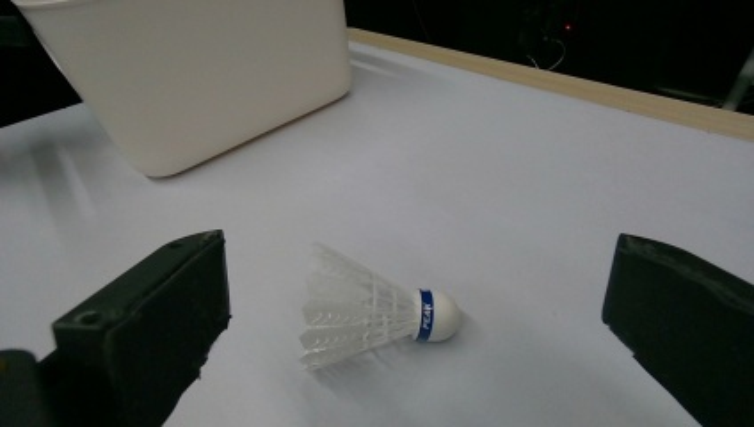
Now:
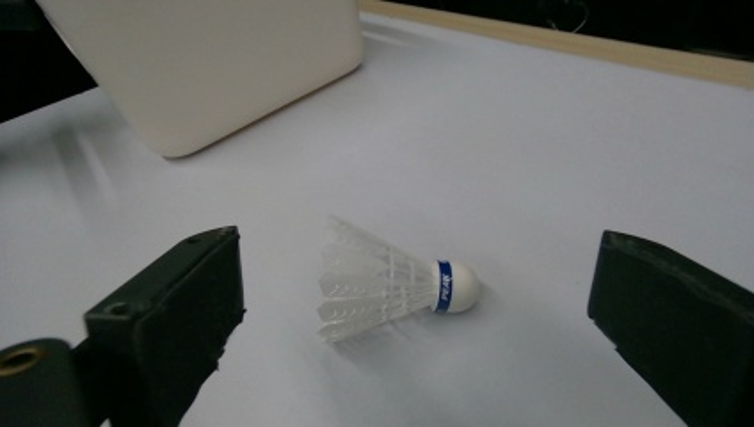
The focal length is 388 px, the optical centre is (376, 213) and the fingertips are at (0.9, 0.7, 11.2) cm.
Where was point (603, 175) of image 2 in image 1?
[586, 206]
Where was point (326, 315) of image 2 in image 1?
[308, 343]
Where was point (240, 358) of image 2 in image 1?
[219, 385]
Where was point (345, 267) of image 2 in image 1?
[329, 295]
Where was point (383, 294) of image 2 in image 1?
[365, 322]
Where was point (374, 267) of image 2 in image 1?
[357, 295]
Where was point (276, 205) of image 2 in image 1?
[260, 229]
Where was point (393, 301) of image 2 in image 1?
[375, 329]
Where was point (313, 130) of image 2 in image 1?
[299, 155]
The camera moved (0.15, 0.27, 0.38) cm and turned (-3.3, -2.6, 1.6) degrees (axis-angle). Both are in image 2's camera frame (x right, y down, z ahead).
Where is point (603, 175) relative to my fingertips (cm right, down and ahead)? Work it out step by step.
In image 1: (586, 206)
Lens distortion: small
Without the rotation = (586, 206) rotated by (3.3, 2.6, -1.6) degrees = (609, 177)
Shift in x = 609 - 603 = 6 px, too small to triangulate
Depth ~ 26.2 cm
Right of the camera ~ 15.5 cm
Down from the camera ~ -2.6 cm
From the fingertips = (right, down, depth) - fingertips = (15.5, -2.6, 26.2) - (0.9, 0.7, 11.2) = (14.6, -3.3, 15.0) cm
Would closing now pinch that exact spot? no
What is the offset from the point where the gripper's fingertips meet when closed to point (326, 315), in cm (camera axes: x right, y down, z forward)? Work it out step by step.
In image 1: (308, 343)
Lens distortion: small
Without the rotation = (308, 343) rotated by (3.3, 2.6, -1.6) degrees = (330, 319)
Shift in x = 330 - 326 = 4 px, too small to triangulate
Depth ~ 17.1 cm
Right of the camera = (x - centre x) * depth / focal length = (326 - 376) * 17.1 / 388 = -2.2 cm
Down from the camera = (y - centre y) * depth / focal length = (315 - 213) * 17.1 / 388 = 4.5 cm
From the fingertips = (right, down, depth) - fingertips = (-2.2, 4.5, 17.1) - (0.9, 0.7, 11.2) = (-3.1, 3.8, 5.9) cm
Would closing now pinch that exact spot? no
